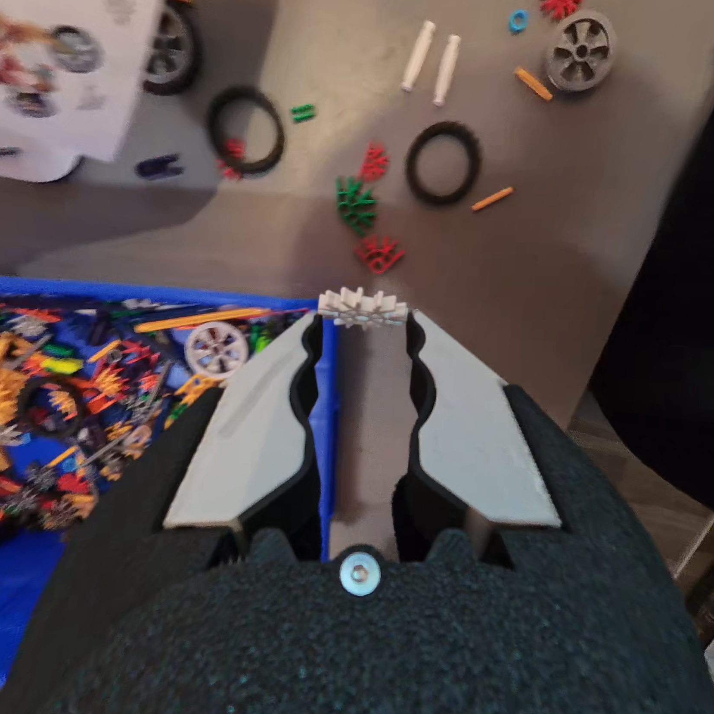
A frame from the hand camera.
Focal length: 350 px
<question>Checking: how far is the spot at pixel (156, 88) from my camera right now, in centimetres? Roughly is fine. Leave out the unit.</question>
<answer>20</answer>
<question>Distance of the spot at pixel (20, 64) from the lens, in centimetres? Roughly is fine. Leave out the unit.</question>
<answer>12</answer>
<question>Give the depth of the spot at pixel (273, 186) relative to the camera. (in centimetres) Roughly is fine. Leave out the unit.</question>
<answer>22</answer>
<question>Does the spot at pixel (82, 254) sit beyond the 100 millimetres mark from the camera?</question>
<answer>yes</answer>
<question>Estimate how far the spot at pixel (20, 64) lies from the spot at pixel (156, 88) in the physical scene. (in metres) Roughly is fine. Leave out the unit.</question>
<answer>0.10</answer>
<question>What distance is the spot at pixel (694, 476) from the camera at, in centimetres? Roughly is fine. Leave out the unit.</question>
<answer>22</answer>
